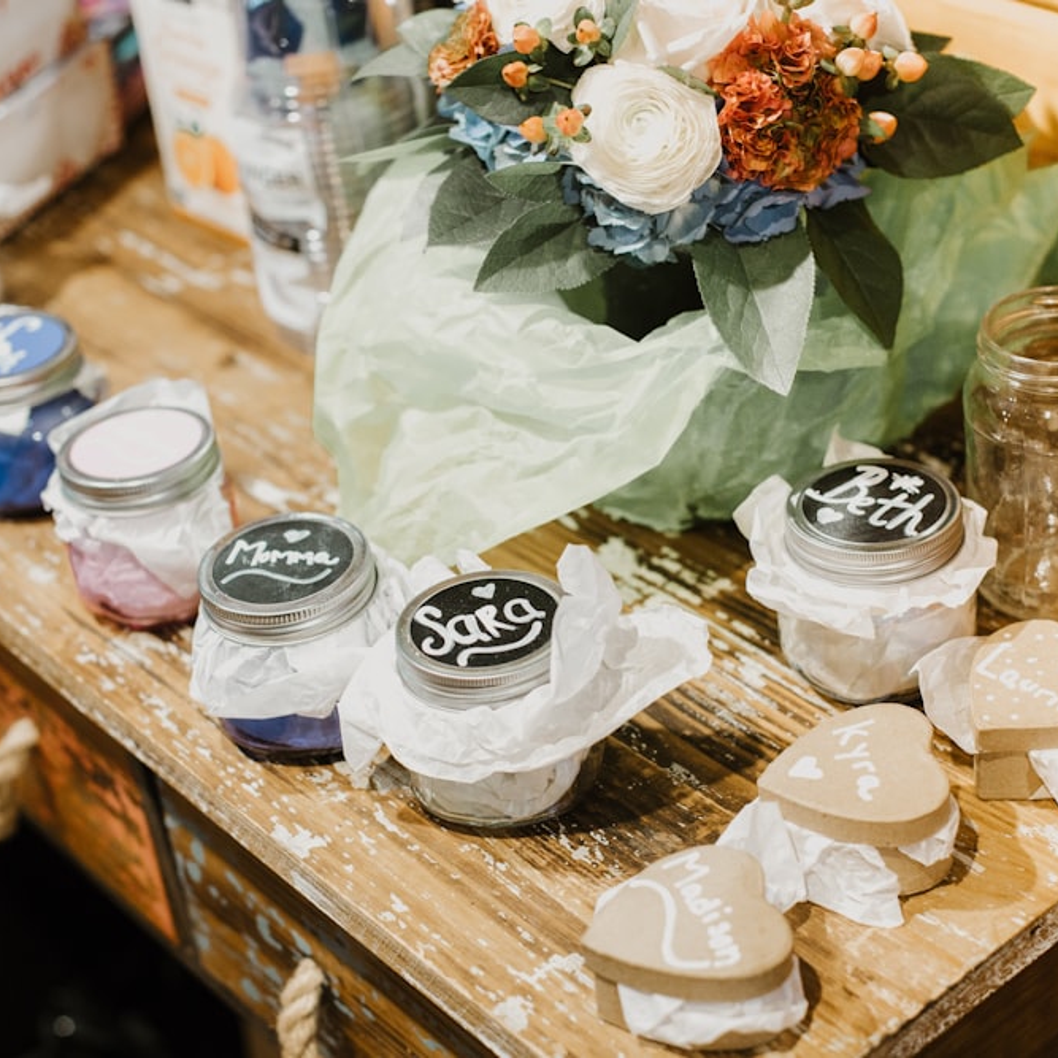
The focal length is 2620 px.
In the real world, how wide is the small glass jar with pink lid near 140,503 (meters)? 0.079m
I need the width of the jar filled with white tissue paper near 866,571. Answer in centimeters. 8.8cm
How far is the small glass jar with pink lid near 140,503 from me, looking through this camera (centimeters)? 107.7cm
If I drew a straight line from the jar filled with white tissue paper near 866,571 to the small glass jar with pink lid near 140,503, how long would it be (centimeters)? 30.2cm
